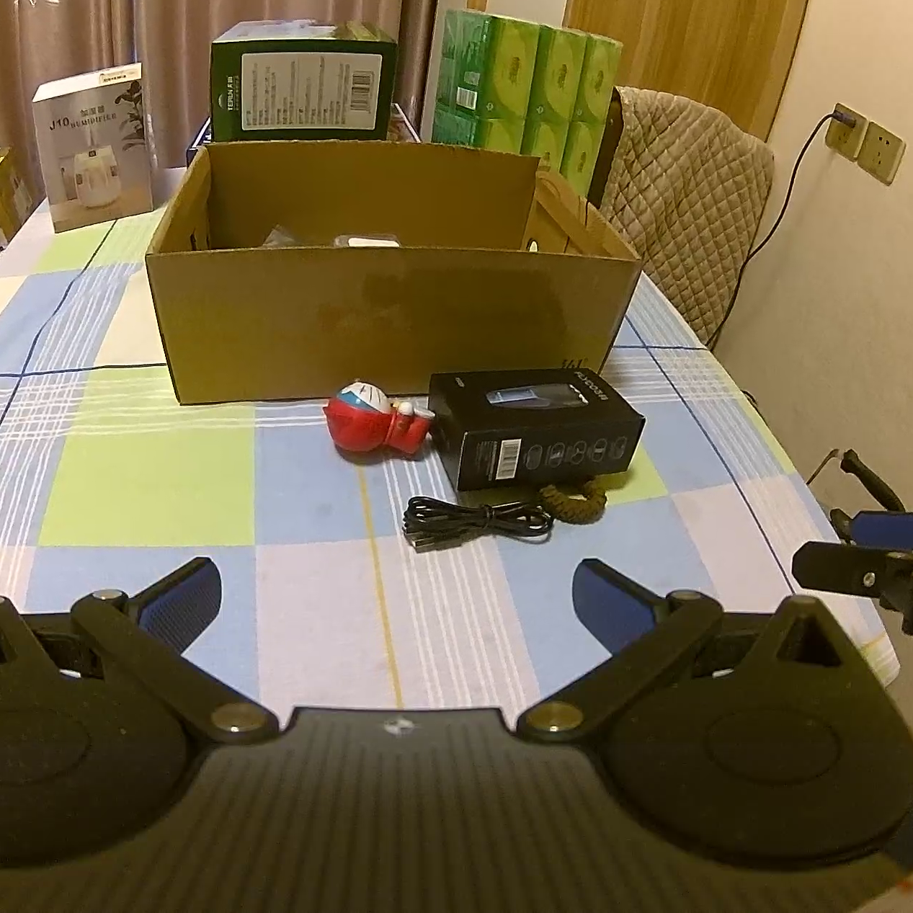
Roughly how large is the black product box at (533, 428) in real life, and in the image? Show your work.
Real size: about 14.0 cm
Endpoints: (433, 432), (644, 425)
Size in pixels = sqrt((644 - 433)^2 + (432 - 425)^2) = 211 px
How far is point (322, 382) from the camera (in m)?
0.38
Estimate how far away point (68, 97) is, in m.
0.42
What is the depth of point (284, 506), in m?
0.33
